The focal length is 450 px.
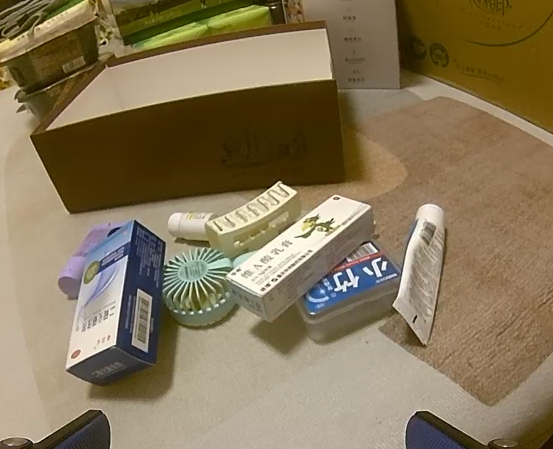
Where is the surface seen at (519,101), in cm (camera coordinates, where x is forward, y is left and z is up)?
(55.3, -33.3, 18.3)

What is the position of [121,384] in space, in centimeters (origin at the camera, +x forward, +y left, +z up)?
(32.7, 12.2, -12.4)

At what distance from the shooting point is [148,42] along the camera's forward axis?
30.60 inches

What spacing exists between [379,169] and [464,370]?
26.7 cm

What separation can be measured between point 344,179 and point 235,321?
0.209 metres

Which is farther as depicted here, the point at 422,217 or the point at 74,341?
the point at 422,217

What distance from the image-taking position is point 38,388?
0.336 m

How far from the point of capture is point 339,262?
353mm

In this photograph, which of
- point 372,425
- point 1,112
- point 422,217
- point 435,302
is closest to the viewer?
point 372,425

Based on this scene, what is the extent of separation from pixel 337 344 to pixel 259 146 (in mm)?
227

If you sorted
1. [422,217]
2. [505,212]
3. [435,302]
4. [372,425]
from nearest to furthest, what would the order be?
1. [372,425]
2. [435,302]
3. [422,217]
4. [505,212]

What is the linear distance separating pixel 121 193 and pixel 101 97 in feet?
0.720

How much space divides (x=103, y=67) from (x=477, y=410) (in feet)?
2.199

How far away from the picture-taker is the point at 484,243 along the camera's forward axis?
38.9 centimetres

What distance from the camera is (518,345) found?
29.9 centimetres

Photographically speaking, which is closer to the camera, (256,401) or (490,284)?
(256,401)

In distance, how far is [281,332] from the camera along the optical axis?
34.7 centimetres

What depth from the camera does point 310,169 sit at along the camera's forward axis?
0.481 m

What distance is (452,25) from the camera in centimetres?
59.6

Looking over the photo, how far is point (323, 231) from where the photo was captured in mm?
346

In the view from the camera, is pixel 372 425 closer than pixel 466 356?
Yes

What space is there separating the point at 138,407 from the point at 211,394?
0.191 ft

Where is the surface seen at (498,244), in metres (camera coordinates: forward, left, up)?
(0.384, -0.203, -0.012)
